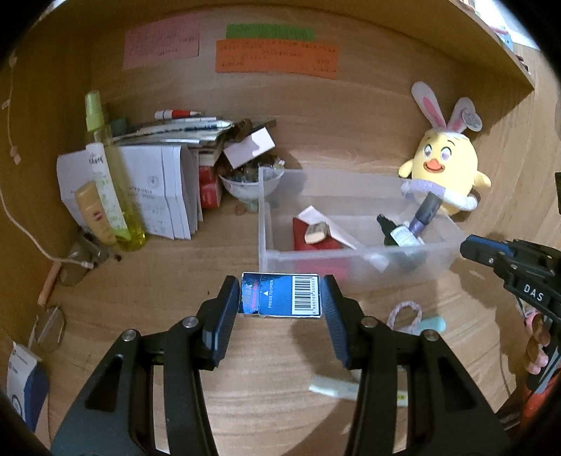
- measured depth of the spot at pixel (237, 294): 10.6cm
- farther from viewpoint the spot at pixel (320, 107) vs the spot at pixel (282, 64): the spot at pixel (320, 107)
- camera-nearest of the spot at pixel (382, 83) and the spot at pixel (134, 203): the spot at pixel (134, 203)
- distance camera to the spot at pixel (115, 237): 23.7cm
